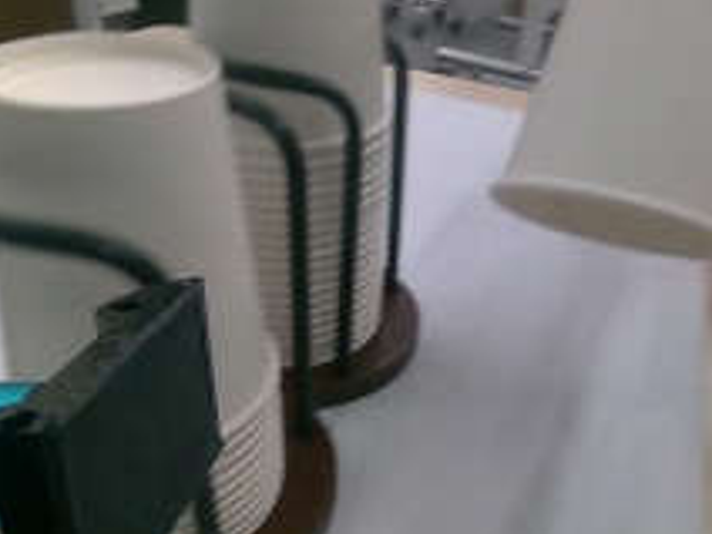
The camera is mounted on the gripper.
What is the depth value of point (112, 62)? Roughly is fine.
189 mm
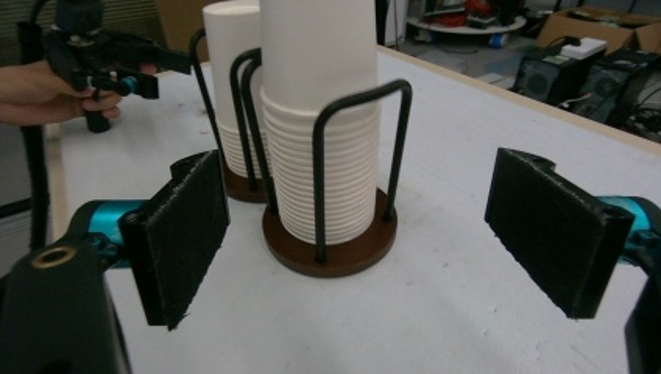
What is the depth value of point (198, 198)? Roughly is fine.
88 mm
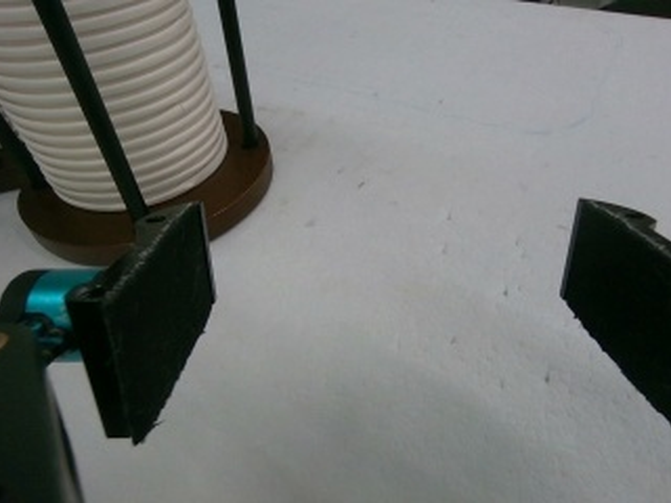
What is the depth value of point (101, 84)? Roughly is fine.
152 mm
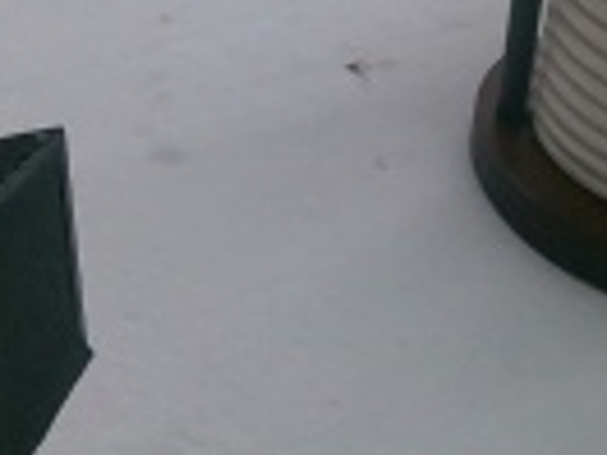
What is the depth value of point (521, 365)? Roughly is fine.
179 mm
